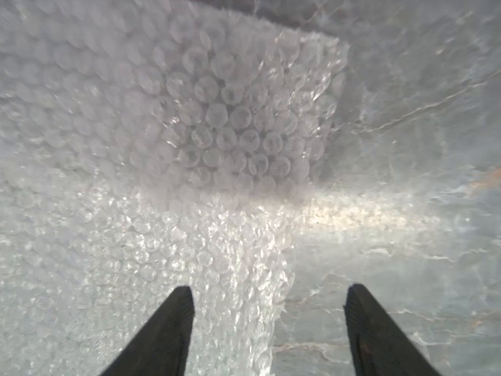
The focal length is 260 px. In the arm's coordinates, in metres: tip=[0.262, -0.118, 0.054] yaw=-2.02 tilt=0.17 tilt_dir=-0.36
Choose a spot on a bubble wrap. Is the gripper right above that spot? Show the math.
Bubble wrap: at (111, 122)
Spot straight below the gripper: (264, 231)
Error right in the image ~ -0.072 m
Error up in the image ~ 0.054 m
Image right, in the arm's axes = (cos(yaw), sin(yaw)) = (cos(-2.02), sin(-2.02)) = (-0.434, -0.901)
Image up, in the arm's axes = (-sin(yaw), cos(yaw)) = (0.901, -0.434)
Move = error right * image right + error up * image up = -0.072 * (-0.434, -0.901) + 0.054 * (0.901, -0.434) = (0.080, 0.041) m
New position = tip + move = (0.262, -0.118) + (0.080, 0.041) = (0.342, -0.077) m
Distance to move = sqrt(0.080**2 + 0.041**2) = 0.090 m
Lined up (within 0.02 m)? 0.090 >= 0.02, so no
